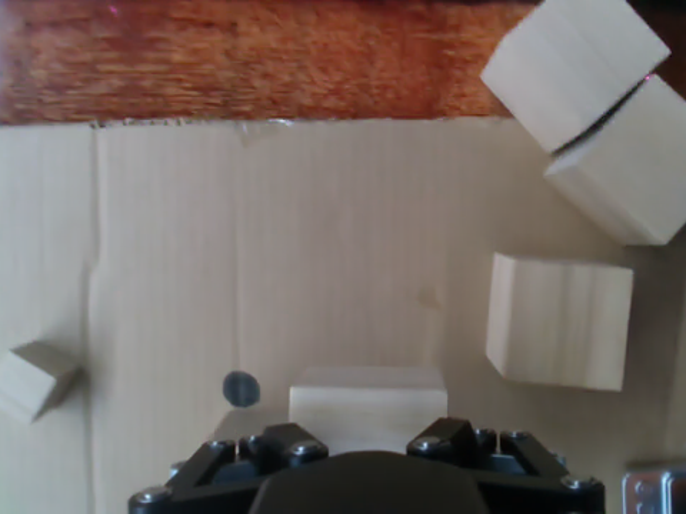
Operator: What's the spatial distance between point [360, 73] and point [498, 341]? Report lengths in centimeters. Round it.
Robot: 17 cm.
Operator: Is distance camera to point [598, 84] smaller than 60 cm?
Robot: Yes.
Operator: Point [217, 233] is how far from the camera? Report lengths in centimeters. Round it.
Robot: 38 cm.
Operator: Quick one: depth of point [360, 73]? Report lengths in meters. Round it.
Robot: 0.38 m.
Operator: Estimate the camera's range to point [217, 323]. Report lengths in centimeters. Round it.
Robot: 39 cm.
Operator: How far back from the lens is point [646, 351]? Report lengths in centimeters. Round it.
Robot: 38 cm.
